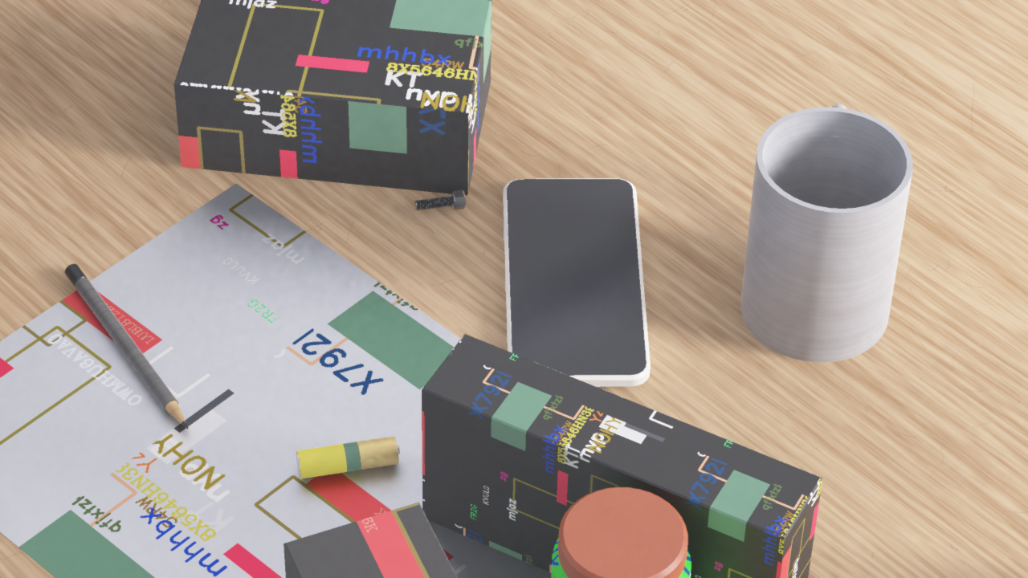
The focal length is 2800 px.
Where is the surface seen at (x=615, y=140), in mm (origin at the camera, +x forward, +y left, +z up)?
(1581, -57, 84)

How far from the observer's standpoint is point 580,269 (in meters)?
1.50

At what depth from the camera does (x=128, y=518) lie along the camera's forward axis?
1.38m

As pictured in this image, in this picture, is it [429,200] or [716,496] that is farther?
[429,200]

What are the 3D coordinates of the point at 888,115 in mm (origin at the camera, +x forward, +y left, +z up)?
(1600, -214, 100)

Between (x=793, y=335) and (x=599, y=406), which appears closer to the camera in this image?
(x=599, y=406)

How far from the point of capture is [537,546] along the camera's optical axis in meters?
1.35

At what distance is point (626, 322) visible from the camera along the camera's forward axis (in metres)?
1.47

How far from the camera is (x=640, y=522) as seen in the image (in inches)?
49.55

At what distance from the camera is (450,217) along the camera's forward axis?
1535mm

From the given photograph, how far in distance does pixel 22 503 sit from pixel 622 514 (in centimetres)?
31.8

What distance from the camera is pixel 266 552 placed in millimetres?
1365

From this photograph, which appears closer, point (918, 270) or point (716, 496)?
point (716, 496)

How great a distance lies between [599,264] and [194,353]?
221mm

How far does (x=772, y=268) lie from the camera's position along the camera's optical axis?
56.33 inches

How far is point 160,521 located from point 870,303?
1.246ft

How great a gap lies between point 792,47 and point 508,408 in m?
0.42

